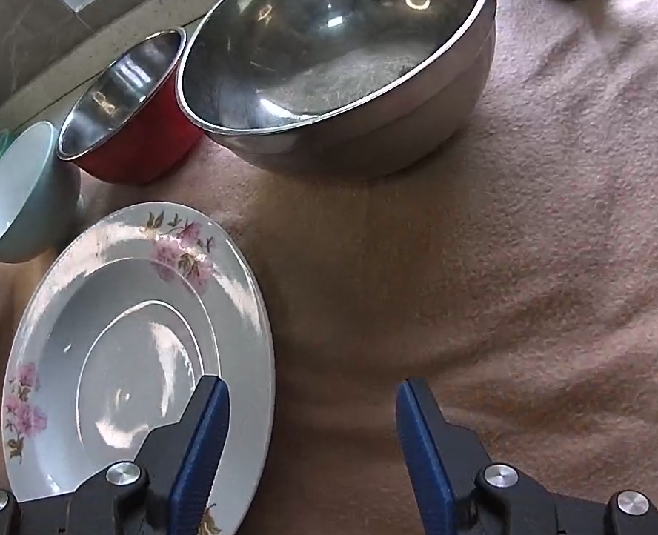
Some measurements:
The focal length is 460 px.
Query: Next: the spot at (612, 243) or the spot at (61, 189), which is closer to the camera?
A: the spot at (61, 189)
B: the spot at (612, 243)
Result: B
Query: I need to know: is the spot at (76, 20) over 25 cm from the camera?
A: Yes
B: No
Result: A
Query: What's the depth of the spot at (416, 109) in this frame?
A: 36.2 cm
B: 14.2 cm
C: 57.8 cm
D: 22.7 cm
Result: B
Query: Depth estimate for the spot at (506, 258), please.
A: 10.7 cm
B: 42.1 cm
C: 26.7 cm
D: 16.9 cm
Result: D
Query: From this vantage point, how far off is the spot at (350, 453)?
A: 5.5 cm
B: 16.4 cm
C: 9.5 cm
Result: B
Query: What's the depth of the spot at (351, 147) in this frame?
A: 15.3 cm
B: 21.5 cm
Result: A
